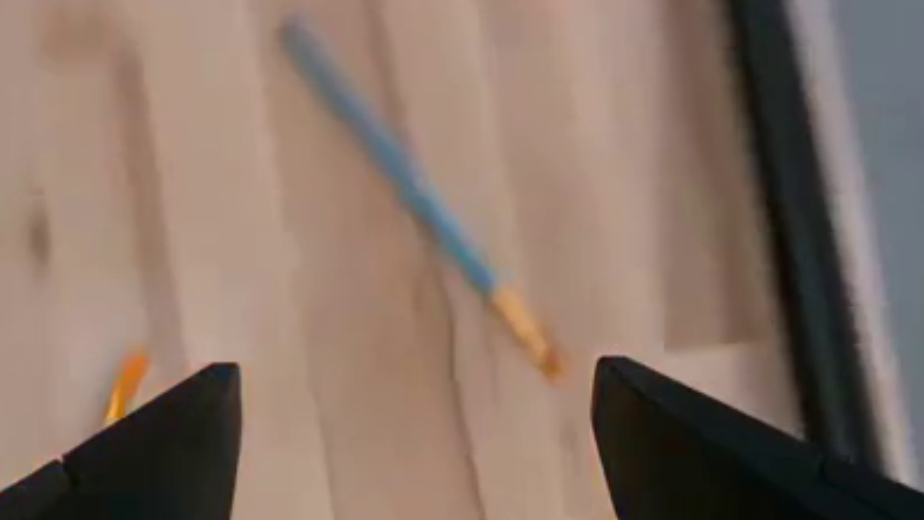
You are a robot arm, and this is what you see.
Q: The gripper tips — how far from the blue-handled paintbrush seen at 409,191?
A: About 19cm from the blue-handled paintbrush seen at 409,191.
